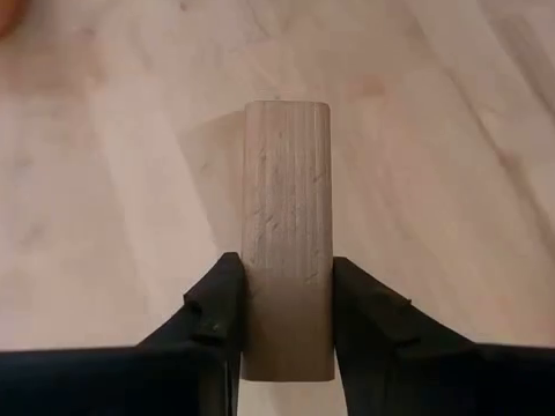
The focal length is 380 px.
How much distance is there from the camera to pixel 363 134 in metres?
0.243

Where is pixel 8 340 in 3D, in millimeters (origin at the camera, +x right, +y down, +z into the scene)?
(-148, 73, 196)

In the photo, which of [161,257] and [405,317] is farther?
[161,257]

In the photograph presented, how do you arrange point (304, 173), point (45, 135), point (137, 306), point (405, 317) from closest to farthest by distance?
point (405, 317), point (304, 173), point (137, 306), point (45, 135)

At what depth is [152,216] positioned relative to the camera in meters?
0.220

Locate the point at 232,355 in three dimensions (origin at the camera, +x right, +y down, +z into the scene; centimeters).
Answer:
(-0.8, 2.7, 6.8)

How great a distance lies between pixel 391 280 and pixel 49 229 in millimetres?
202

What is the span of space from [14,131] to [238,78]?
0.487 ft

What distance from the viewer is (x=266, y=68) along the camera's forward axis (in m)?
0.253

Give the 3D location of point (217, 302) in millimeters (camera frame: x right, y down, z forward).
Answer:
(-12, 19, 74)

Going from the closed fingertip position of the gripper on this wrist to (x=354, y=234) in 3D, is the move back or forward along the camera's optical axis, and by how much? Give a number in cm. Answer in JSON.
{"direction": "forward", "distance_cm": 11.4}

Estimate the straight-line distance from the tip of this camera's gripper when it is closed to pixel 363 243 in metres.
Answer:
0.122

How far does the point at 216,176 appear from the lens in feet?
0.752

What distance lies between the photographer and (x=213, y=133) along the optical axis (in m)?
0.237

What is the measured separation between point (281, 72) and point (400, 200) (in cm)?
11.5

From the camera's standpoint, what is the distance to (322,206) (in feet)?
0.313

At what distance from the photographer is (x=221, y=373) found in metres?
0.056

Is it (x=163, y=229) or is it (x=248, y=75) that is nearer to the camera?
(x=163, y=229)

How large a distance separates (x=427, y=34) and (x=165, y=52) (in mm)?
182

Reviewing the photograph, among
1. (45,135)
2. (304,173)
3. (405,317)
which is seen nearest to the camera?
(405,317)

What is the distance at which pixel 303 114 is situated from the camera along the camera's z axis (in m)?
0.101

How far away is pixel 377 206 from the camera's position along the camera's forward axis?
0.230 meters

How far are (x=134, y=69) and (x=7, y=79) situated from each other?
8.5 centimetres

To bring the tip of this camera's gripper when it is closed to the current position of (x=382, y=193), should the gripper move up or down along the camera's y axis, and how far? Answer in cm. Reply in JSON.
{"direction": "up", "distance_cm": 2.9}

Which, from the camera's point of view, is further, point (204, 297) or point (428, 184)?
point (428, 184)

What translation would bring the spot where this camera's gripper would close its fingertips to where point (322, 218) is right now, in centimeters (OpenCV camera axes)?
(0.7, -1.7, -1.5)

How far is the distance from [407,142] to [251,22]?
13.6 centimetres
